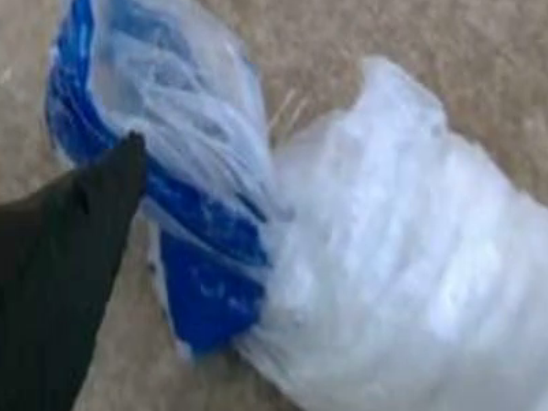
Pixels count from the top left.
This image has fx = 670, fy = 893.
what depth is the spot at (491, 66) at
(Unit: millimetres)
About 211 mm
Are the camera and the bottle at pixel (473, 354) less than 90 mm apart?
No
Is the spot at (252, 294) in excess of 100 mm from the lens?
Yes
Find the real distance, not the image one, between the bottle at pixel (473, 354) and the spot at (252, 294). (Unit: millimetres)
About 48 mm
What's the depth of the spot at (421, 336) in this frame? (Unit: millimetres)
About 128 mm
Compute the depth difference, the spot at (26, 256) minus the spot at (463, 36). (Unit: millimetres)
About -125 mm
